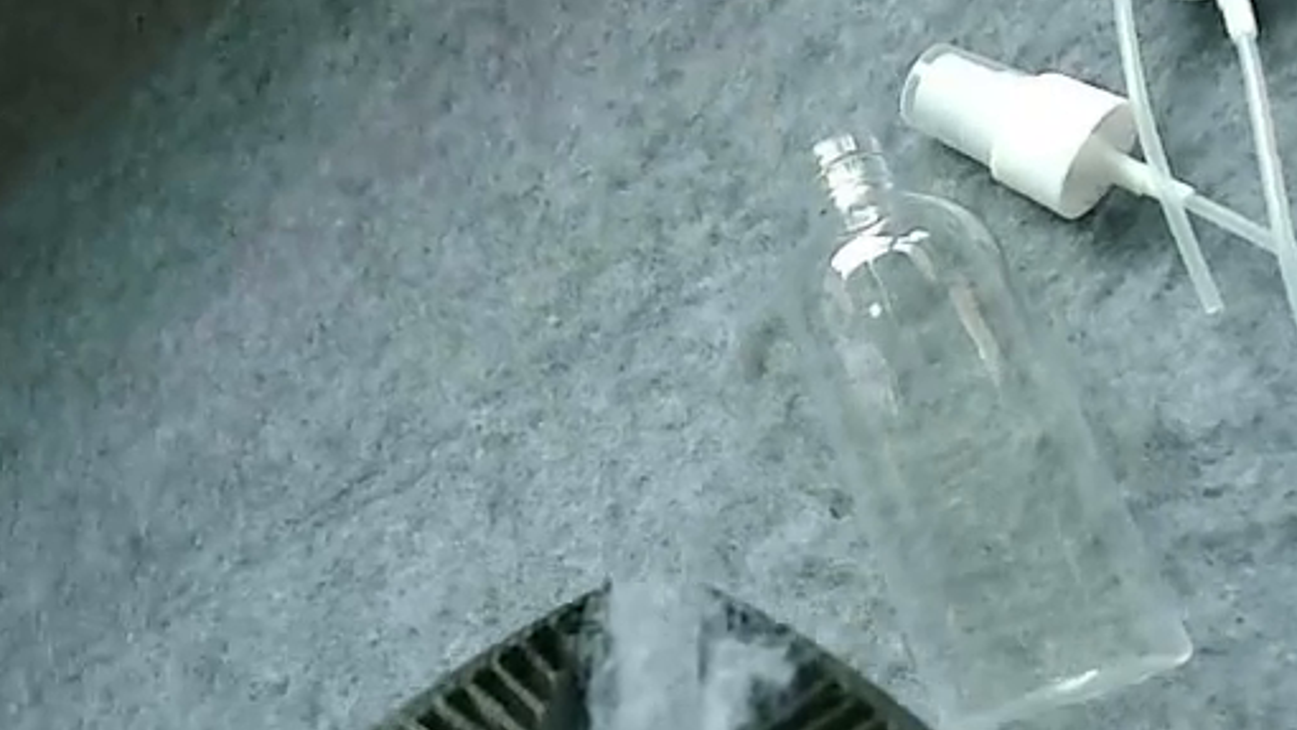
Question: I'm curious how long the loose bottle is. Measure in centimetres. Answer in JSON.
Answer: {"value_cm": 11.6}

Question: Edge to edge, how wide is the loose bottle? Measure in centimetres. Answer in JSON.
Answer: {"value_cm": 4.5}

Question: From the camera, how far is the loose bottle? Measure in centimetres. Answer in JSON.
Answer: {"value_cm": 21.3}

